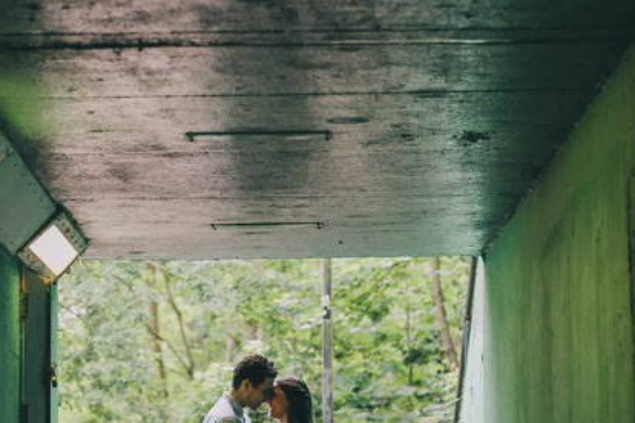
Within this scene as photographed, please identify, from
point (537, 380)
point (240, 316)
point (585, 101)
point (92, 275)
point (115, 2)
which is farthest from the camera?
point (240, 316)

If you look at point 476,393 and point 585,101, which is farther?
point 476,393

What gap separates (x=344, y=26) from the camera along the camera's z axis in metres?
4.97

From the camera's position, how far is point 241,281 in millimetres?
22263

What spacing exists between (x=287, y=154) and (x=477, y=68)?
1813 mm

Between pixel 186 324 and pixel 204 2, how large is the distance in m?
23.0

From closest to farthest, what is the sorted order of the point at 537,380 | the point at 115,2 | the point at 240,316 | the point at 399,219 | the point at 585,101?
the point at 115,2 → the point at 585,101 → the point at 537,380 → the point at 399,219 → the point at 240,316

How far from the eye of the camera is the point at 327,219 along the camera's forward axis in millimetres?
9323

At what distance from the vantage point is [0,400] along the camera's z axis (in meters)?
7.94

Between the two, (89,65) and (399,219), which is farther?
(399,219)

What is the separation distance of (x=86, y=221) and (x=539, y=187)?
3.34 metres

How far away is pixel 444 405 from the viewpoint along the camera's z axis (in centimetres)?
1814

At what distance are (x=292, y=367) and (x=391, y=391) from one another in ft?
9.24

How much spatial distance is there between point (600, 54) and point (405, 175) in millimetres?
2519

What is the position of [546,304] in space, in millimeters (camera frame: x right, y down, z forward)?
(1316, 533, 7356)

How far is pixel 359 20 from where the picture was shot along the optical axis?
490cm

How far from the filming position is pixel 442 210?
8913 mm

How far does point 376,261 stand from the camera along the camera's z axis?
20888mm

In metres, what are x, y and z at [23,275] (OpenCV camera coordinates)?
(-2.09, 0.45, 8.99)

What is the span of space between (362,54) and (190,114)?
3.97 ft

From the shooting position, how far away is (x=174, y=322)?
29149 millimetres

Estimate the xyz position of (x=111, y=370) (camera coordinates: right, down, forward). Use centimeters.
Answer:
(-327, 251, 2002)

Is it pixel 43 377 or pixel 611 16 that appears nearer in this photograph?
pixel 611 16
